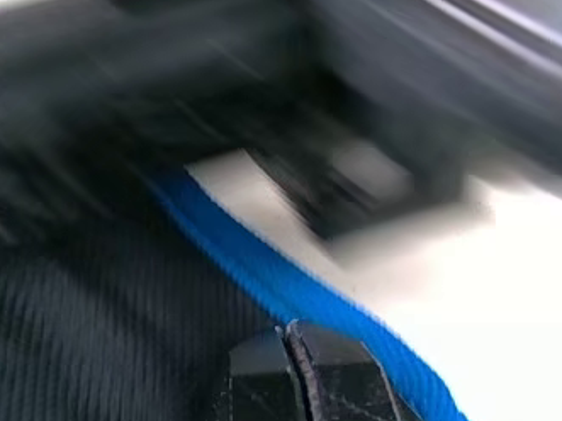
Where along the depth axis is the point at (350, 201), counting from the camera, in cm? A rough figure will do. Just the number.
10
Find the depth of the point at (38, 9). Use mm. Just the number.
85
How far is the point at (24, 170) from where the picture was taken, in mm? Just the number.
87
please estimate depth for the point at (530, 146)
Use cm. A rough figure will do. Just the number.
8
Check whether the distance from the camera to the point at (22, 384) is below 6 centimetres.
No
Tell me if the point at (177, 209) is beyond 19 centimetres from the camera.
No
